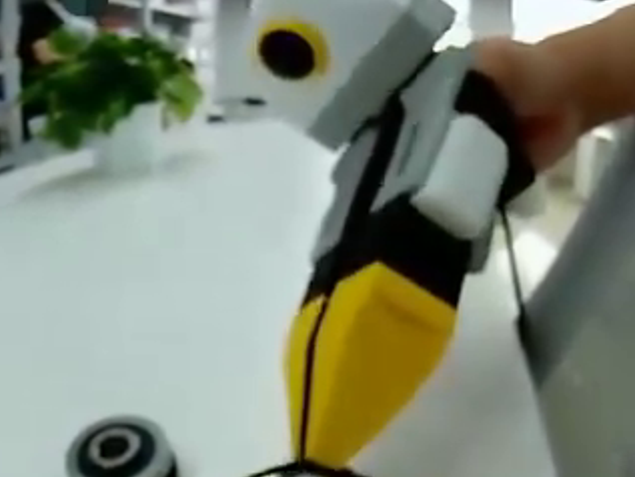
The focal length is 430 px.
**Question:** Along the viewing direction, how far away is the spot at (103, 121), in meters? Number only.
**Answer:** 0.675

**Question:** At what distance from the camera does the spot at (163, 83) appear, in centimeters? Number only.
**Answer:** 70.0

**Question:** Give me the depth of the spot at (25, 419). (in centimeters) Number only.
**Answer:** 15.6

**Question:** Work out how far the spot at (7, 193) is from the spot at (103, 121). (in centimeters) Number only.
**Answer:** 27.5

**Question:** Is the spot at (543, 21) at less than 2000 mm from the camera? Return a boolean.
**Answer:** False

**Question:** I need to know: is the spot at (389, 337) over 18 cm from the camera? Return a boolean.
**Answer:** False

